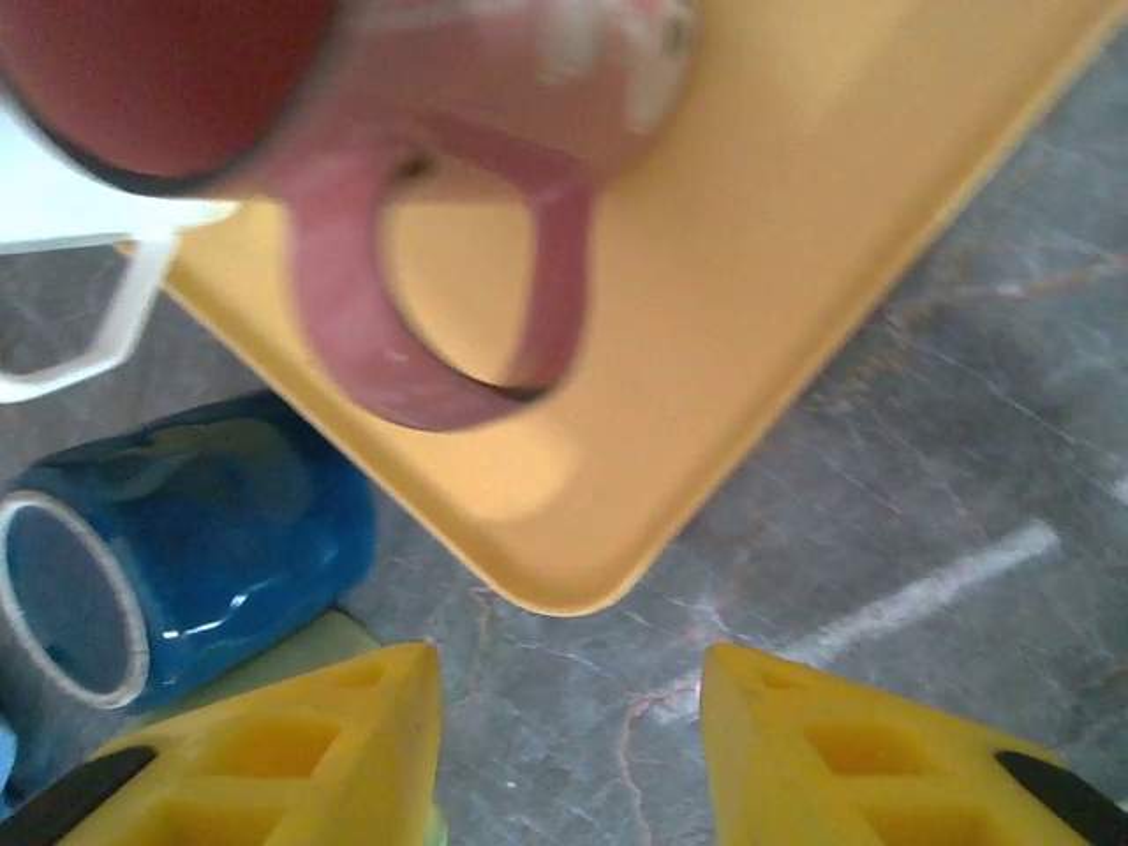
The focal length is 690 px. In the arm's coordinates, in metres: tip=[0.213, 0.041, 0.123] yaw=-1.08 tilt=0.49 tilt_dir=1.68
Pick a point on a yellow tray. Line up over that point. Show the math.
Yellow tray: pixel (836, 131)
Spot straight below the gripper: (744, 458)
Error right in the image ≈ 0.014 m
Error up in the image ≈ 0.080 m
Image right, in the arm's axes = (cos(yaw), sin(yaw)) = (cos(-1.08), sin(-1.08)) = (0.471, -0.882)
Image up, in the arm's axes = (-sin(yaw), cos(yaw)) = (0.882, 0.471)
Move = error right × image right + error up × image up = 0.014 × (0.471, -0.882) + 0.080 × (0.882, 0.471) = (0.077, 0.025) m
Goal = tip + move = (0.213, 0.041) + (0.077, 0.025) = (0.290, 0.066) m
Distance to move = √(0.077² + 0.025²) = 0.081 m
Lined up to begin with (within 0.02 m)? 0.081 ≥ 0.02, so no
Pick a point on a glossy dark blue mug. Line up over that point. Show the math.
Glossy dark blue mug: pixel (170, 547)
Spot straight below the gripper: (744, 458)
Error right in the image ≈ -0.143 m
Error up in the image ≈ -0.027 m
Image right, in the arm's axes = (cos(yaw), sin(yaw)) = (cos(-1.08), sin(-1.08)) = (0.471, -0.882)
Image up, in the arm's axes = (-sin(yaw), cos(yaw)) = (0.882, 0.471)
Move = error right × image right + error up × image up = -0.143 × (0.471, -0.882) + (-0.027) × (0.882, 0.471) = (-0.091, 0.113) m
Goal = tip + move = (0.213, 0.041) + (-0.091, 0.113) = (0.122, 0.154) m
Distance to move = √((-0.091)² + 0.113²) = 0.145 m
Lined up to begin with (within 0.02 m)? 0.145 ≥ 0.02, so no
